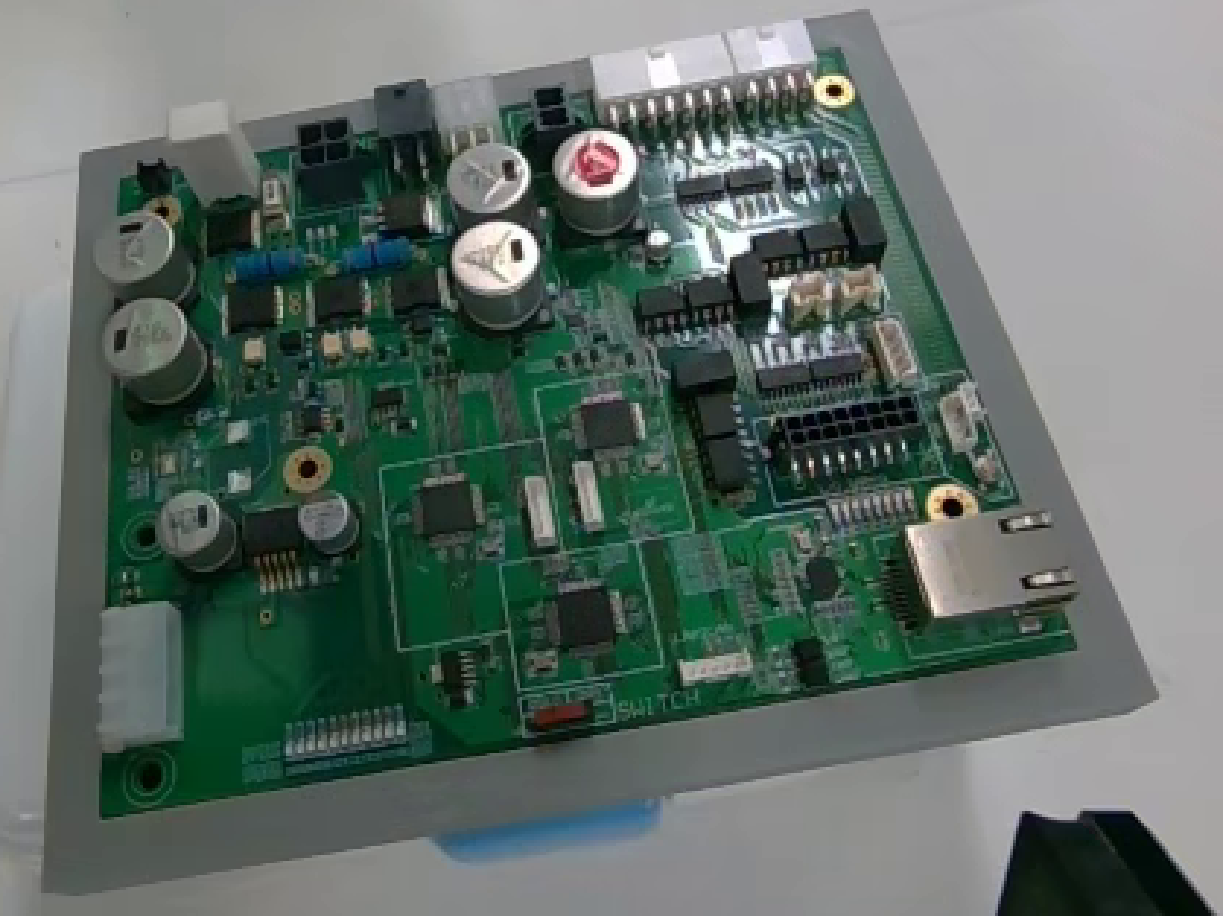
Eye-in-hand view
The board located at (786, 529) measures 17 centimeters across.
